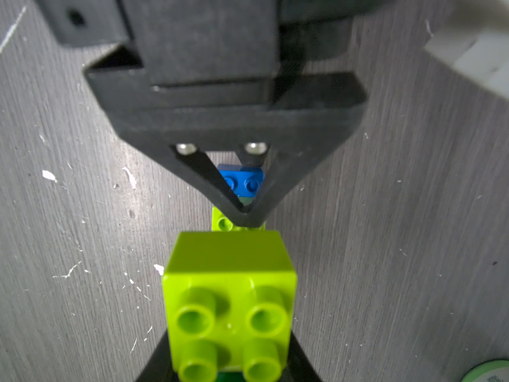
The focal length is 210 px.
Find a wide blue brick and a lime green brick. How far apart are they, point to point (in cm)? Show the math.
Wide blue brick: pixel (244, 178), depth ≈ 14.0 cm
Lime green brick: pixel (229, 277), depth ≈ 5.7 cm
Offset in the image plane ≈ 3.1 cm
Depth offset = 14.0 − 5.7 = 8.3 cm
Distance = √(offset in the image plane² + depth offset²) = √(3.1² + 8.3²) = 8.9 cm
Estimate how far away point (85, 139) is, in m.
0.151
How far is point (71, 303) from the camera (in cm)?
19.4
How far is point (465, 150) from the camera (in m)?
0.148
